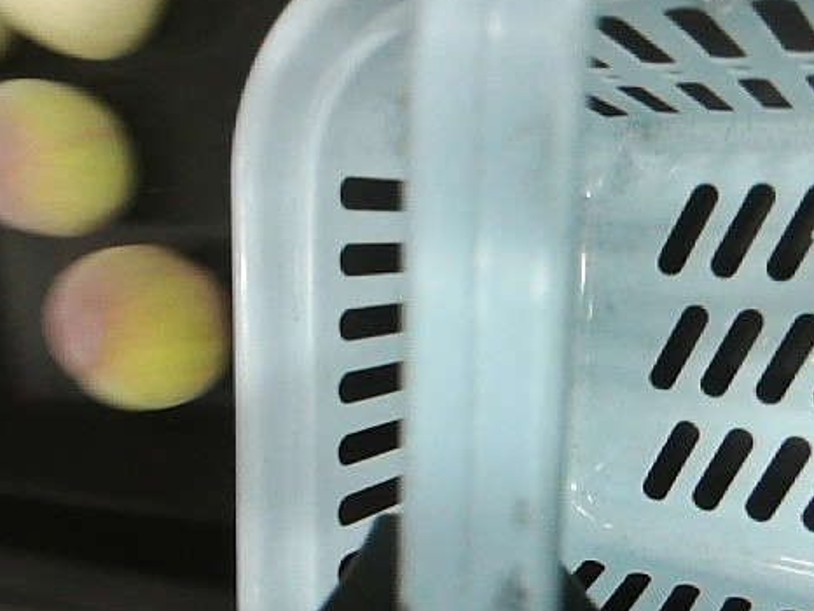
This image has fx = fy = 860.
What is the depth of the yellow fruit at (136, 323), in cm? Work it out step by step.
True size ≈ 7.7 cm
Endpoints: (136, 245), (136, 409)
Size in the image = 409 - 245 = 164 px
Depth = focal length · true size / size in the image = 860 · 7.7 / 164 = 40.4 cm
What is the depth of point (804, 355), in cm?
27.9
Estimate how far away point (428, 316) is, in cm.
7.5
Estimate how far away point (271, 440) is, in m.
0.22
